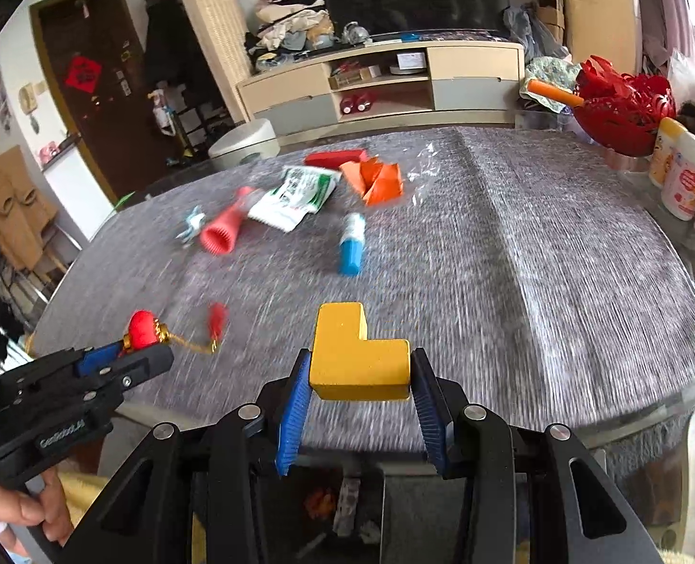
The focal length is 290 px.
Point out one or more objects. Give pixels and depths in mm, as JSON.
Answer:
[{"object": "yellow L-shaped block", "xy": [355, 353], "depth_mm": 112}, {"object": "ornament", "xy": [142, 329], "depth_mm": 146}, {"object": "red tassel", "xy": [218, 318], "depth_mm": 231}]

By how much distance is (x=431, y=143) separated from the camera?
13.78 inches

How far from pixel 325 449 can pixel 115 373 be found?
12.4 centimetres

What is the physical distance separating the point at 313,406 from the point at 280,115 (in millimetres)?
1609

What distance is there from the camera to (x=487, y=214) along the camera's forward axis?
23.2 centimetres

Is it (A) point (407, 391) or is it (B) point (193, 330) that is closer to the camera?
(A) point (407, 391)

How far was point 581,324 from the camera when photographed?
0.485 feet

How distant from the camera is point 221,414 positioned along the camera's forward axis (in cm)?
17.1

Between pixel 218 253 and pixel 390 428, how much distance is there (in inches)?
9.60

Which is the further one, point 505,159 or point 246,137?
point 246,137

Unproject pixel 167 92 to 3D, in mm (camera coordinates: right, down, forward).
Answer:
(-1363, -1414, 1550)

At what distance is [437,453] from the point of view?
69 mm

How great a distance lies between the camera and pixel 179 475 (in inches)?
2.12

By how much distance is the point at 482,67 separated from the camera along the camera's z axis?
101.2cm

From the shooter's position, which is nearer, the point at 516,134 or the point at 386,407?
the point at 386,407

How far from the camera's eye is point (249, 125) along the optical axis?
1284 millimetres

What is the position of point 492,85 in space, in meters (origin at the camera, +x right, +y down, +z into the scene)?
(0.696, -0.969, 1.068)

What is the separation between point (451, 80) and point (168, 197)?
1.327 m
